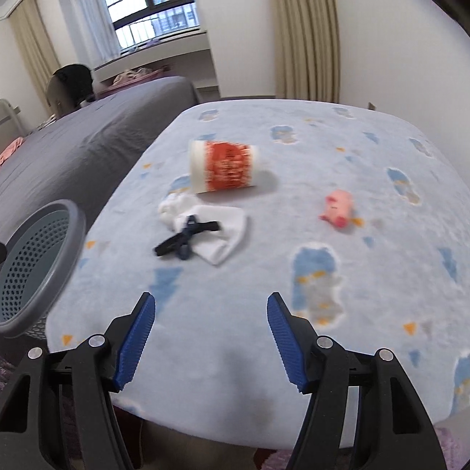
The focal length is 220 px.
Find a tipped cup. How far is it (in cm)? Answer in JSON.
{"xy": [224, 166], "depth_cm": 24.2}
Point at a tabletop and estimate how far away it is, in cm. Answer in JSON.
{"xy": [372, 289], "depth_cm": 16.9}
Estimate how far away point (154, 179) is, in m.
0.336
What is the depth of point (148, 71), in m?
1.736
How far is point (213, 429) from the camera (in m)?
0.129
